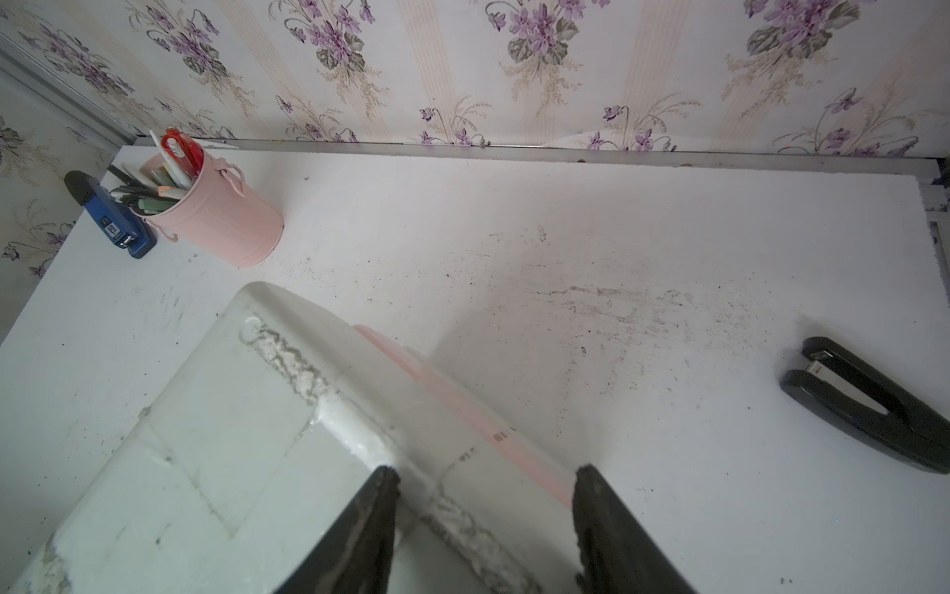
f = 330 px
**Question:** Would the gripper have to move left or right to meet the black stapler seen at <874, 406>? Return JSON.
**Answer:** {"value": "right"}

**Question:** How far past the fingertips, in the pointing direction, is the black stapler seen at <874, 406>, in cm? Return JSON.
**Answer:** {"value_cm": 13.6}

